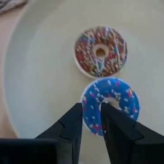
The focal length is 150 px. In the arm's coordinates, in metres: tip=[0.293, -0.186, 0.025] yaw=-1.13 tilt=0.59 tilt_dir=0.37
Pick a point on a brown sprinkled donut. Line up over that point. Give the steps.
Brown sprinkled donut: pixel (100, 51)
Going straight down, the gripper lands at: (85, 109)
Error right in the picture ≈ 0.013 m
Error up in the picture ≈ 0.049 m
Picture right, in the arm's axes = (cos(yaw), sin(yaw)) = (cos(-1.13), sin(-1.13)) = (0.427, -0.904)
Picture up, in the arm's axes = (-sin(yaw), cos(yaw)) = (0.904, 0.427)
Move = error right * picture right + error up * picture up = 0.013 * (0.427, -0.904) + 0.049 * (0.904, 0.427) = (0.050, 0.009) m
New position = tip + move = (0.293, -0.186) + (0.050, 0.009) = (0.343, -0.177) m
Distance to move = sqrt(0.050^2 + 0.009^2) = 0.051 m
Already lined up (within 0.02 m)? 0.051 >= 0.02, so no
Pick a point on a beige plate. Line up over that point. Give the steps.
Beige plate: pixel (40, 91)
Going straight down, the gripper lands at: (85, 109)
Error right in the picture ≈ -0.043 m
Error up in the picture ≈ 0.021 m
Picture right, in the arm's axes = (cos(yaw), sin(yaw)) = (cos(-1.13), sin(-1.13)) = (0.427, -0.904)
Picture up, in the arm's axes = (-sin(yaw), cos(yaw)) = (0.904, 0.427)
Move = error right * picture right + error up * picture up = -0.043 * (0.427, -0.904) + 0.021 * (0.904, 0.427) = (0.001, 0.048) m
New position = tip + move = (0.293, -0.186) + (0.001, 0.048) = (0.294, -0.138) m
Distance to move = sqrt(0.001^2 + 0.048^2) = 0.048 m
Already lined up (within 0.02 m)? 0.048 >= 0.02, so no
